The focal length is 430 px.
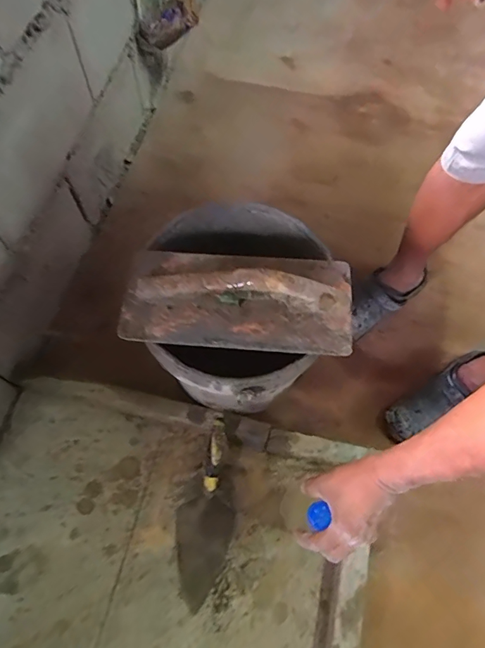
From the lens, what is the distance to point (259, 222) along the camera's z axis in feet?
2.419

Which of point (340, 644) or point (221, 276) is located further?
point (340, 644)

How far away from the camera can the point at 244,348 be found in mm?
595

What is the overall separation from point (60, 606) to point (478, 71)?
1.877 metres

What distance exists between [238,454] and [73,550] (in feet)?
1.106

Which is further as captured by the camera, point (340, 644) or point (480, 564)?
point (480, 564)

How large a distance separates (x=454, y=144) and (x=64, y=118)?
71.3cm

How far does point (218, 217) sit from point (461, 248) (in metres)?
0.679

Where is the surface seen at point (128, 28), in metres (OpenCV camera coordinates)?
(-0.271, -0.703, 1.033)

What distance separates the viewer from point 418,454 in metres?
0.419

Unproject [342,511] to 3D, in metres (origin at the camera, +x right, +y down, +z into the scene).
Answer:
(0.113, 0.212, 0.490)

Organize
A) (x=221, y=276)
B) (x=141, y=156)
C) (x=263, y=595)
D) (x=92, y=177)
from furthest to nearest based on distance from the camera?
(x=141, y=156) → (x=92, y=177) → (x=263, y=595) → (x=221, y=276)

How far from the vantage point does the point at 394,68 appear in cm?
137.5

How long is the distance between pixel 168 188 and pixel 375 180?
0.540m

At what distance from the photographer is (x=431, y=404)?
83.6 cm

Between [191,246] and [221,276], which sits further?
[191,246]

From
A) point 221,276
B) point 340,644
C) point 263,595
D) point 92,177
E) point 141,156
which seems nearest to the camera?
point 221,276

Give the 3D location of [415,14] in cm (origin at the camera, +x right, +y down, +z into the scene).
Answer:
(56.3, -100.6, 141.0)

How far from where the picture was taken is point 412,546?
2.709 ft

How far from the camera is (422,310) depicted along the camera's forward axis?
0.988 metres

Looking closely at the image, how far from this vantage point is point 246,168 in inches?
46.09

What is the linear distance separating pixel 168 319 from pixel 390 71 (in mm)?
1241

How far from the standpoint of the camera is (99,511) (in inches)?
31.67
